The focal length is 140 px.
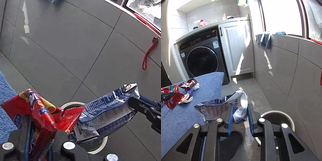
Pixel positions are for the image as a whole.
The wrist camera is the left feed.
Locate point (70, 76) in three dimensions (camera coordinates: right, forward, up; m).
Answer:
(-0.053, 0.729, 0.019)

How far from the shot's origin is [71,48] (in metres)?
0.667

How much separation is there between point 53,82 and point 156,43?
0.591 metres

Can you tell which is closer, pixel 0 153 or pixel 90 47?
pixel 0 153

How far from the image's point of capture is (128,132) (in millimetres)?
634

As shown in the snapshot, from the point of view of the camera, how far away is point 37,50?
800mm

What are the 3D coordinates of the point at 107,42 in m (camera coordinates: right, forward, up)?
(0.117, 0.562, 0.151)

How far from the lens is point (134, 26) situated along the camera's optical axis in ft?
1.569

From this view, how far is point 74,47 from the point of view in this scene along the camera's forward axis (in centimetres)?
65.8

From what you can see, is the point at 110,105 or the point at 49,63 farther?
the point at 49,63

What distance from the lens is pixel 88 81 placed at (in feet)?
2.224

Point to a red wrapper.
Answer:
(40,113)

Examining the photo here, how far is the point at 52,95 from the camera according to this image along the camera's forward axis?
33.61 inches

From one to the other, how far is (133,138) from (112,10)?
0.571 m

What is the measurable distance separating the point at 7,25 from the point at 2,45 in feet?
0.625

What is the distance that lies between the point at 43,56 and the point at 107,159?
773mm

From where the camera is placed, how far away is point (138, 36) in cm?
48.4

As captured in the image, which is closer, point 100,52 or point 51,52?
point 100,52
